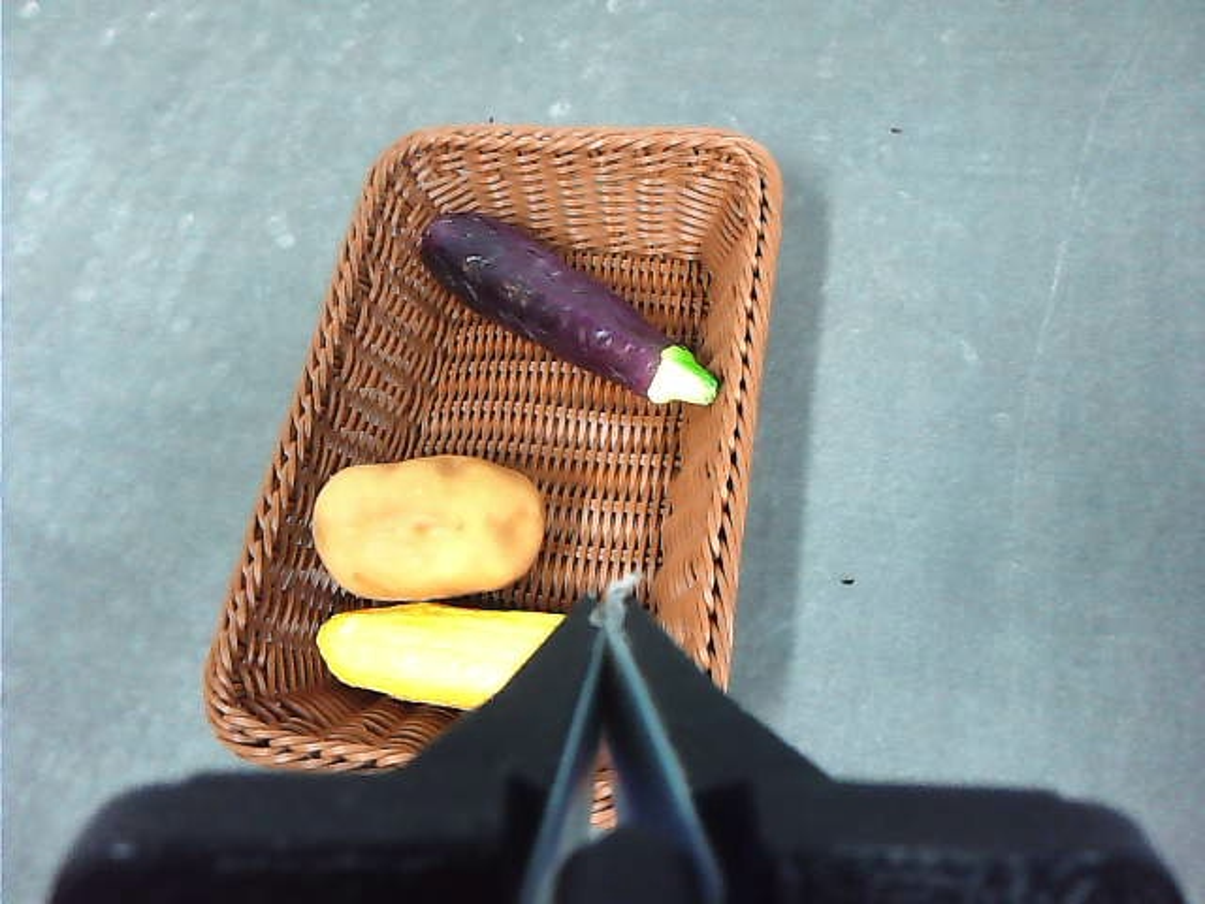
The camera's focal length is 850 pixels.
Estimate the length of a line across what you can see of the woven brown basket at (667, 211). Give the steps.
Actual size ≈ 19.4 cm
Opposite edges: (284, 423), (748, 477)
Apparent size = √((748 − 284)² + (477 − 423)²) = 467 px
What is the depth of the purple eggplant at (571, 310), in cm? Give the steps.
Actual size ≈ 3.7 cm
Opposite edges: (549, 348), (592, 277)
Apparent size = √((592 − 549)² + (348 − 277)²) = 83 px
Depth = focal length × actual size ÷ apparent size = 850 × 3.7 ÷ 83 = 37.9 cm
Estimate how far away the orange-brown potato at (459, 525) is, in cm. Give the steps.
Actual size ≈ 8.8 cm
Opposite edges: (315, 535), (542, 520)
Apparent size = √((542 − 315)² + (535 − 520)²) = 227 px
Depth = focal length × actual size ÷ apparent size = 850 × 8.8 ÷ 227 = 33.0 cm
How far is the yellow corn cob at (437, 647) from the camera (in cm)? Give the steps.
Actual size ≈ 3.6 cm
Opposite edges: (432, 703), (441, 605)
Apparent size = √((441 − 432)² + (703 − 605)²) = 98 px
Depth = focal length × actual size ÷ apparent size = 850 × 3.6 ÷ 98 = 31.2 cm
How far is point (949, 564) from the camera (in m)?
0.36
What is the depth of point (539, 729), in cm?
8.8
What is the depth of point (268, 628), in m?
0.33
